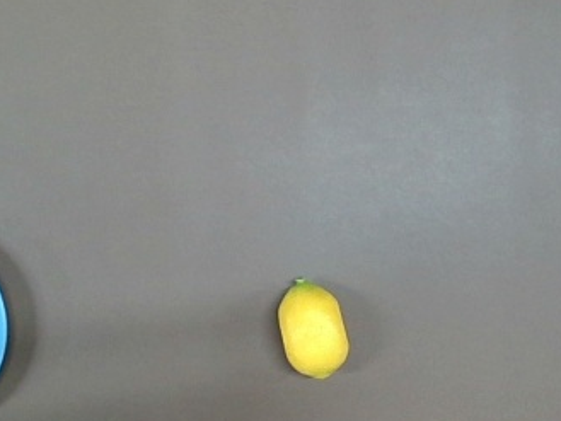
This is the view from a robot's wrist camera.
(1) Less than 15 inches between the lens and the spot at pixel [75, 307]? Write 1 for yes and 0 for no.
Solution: 0
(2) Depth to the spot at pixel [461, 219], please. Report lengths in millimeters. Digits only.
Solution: 624
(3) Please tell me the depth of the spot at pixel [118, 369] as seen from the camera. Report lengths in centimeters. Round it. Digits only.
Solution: 64
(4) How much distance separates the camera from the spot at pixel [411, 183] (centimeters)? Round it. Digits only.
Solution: 63
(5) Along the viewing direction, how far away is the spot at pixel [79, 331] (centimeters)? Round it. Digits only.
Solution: 64
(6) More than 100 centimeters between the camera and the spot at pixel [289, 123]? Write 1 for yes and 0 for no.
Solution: 0
